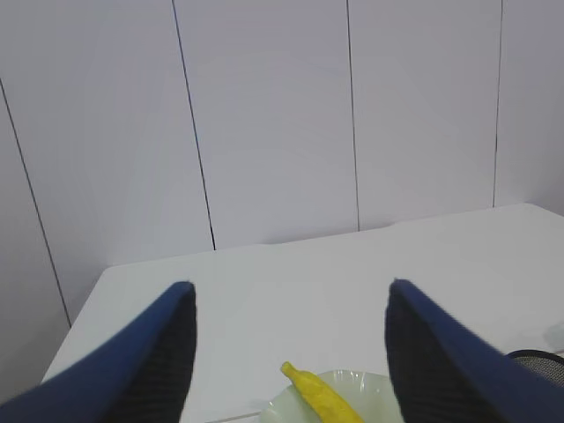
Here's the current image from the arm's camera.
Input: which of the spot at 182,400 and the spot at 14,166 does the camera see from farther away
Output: The spot at 14,166.
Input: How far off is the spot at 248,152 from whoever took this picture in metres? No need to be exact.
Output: 1.07 meters.
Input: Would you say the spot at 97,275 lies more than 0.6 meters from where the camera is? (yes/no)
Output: Yes.
